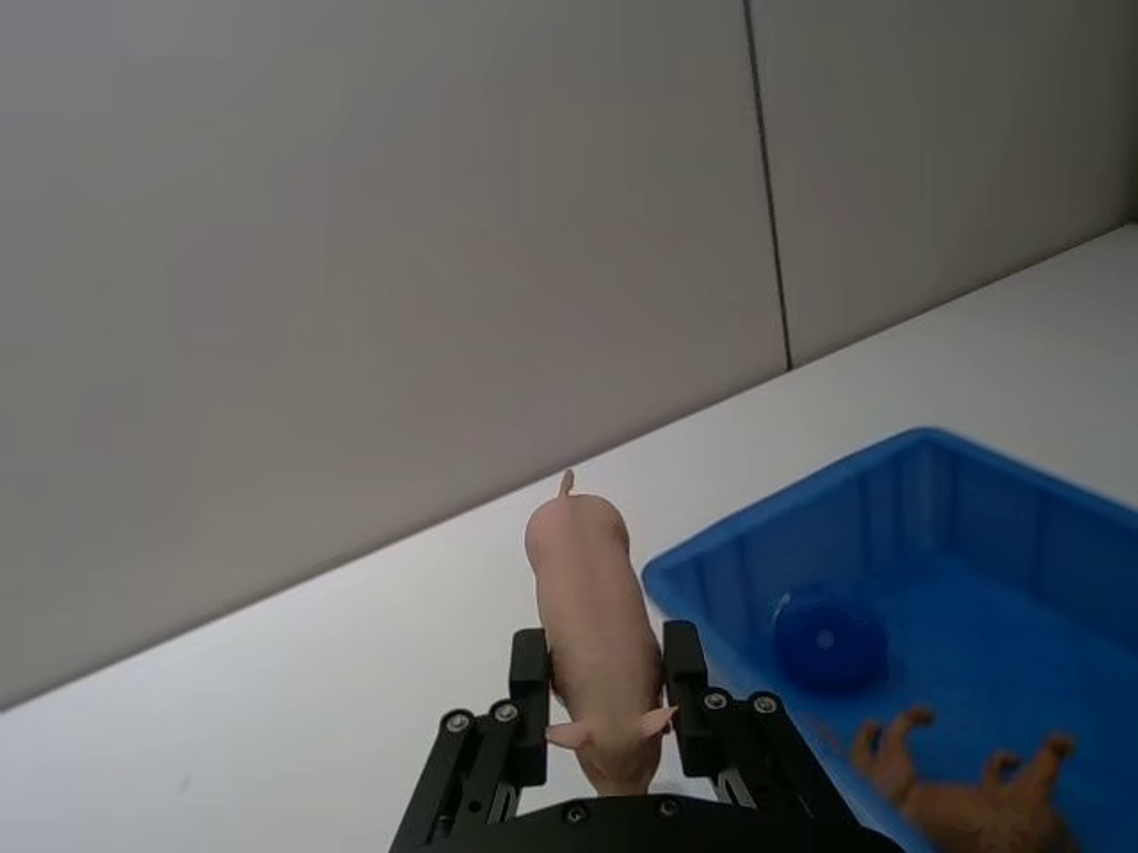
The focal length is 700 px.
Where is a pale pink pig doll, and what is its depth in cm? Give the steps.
Position in the image: (591, 599)
Endpoints: (549, 639), (649, 627)
Size in pixels = sqrt((649 - 549)^2 + (639 - 627)^2) = 101 px
Real size: about 2.4 cm
Depth = focal length * real size / size in pixels = 700 * 2.4 / 101 = 16.6 cm
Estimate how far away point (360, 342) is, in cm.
45.2
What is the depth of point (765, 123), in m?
0.528
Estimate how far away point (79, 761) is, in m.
0.351
